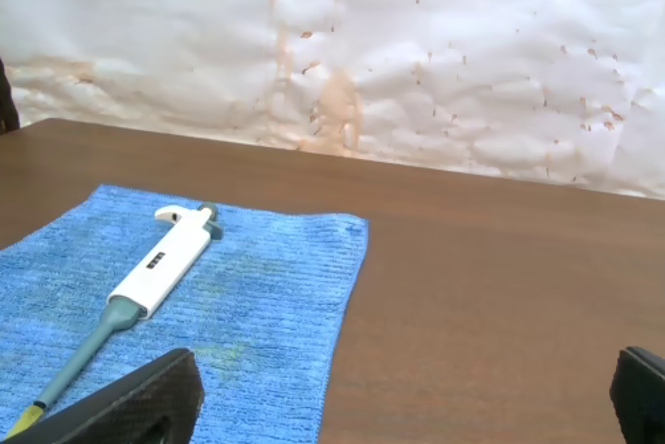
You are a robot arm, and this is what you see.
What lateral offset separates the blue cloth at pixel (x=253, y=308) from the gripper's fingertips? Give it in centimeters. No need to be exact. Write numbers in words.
Left by thirteen centimetres.
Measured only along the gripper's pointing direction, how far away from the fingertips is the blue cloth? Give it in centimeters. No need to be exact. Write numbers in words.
Nineteen centimetres.
